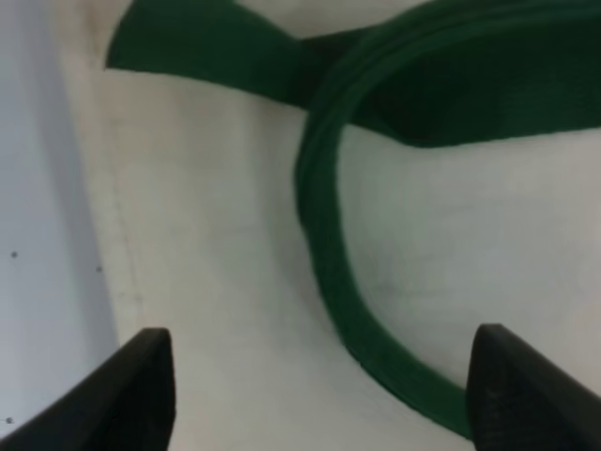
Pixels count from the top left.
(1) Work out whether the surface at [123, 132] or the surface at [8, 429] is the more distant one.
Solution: the surface at [8, 429]
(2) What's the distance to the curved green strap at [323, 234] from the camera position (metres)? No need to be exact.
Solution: approximately 0.22 m
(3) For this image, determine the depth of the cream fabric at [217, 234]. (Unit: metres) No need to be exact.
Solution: approximately 0.22 m
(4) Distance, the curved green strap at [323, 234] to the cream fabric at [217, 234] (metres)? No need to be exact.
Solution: approximately 0.04 m
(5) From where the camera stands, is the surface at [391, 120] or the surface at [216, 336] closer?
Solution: the surface at [391, 120]
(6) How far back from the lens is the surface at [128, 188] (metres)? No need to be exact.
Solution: approximately 0.21 m
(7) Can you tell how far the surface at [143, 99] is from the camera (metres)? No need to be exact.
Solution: approximately 0.21 m
